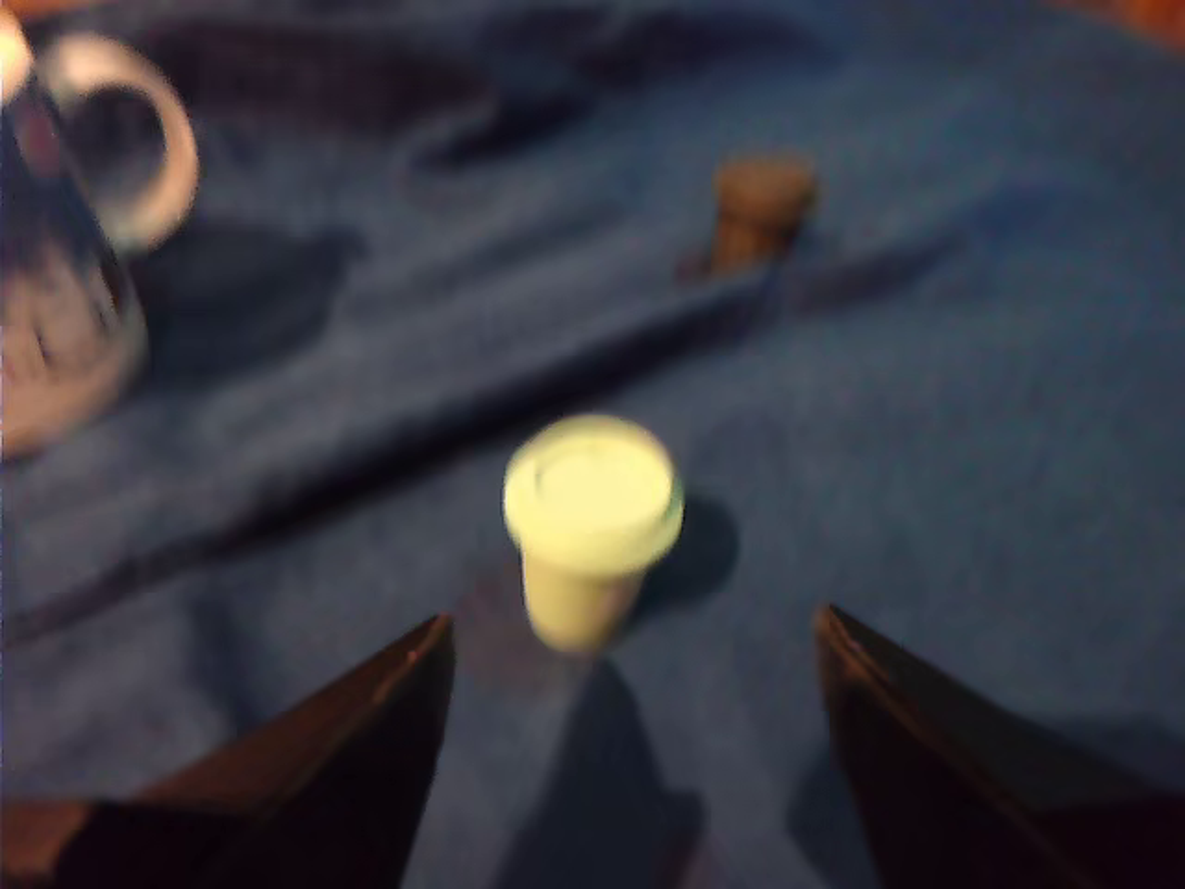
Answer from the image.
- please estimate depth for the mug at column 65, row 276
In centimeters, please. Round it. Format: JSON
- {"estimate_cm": 20}
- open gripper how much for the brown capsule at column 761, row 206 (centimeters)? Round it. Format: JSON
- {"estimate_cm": 3}
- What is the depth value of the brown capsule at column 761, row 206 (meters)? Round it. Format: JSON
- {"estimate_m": 0.27}
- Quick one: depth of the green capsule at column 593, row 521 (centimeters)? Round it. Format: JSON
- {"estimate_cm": 16}
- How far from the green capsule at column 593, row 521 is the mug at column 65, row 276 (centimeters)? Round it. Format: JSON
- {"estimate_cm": 14}
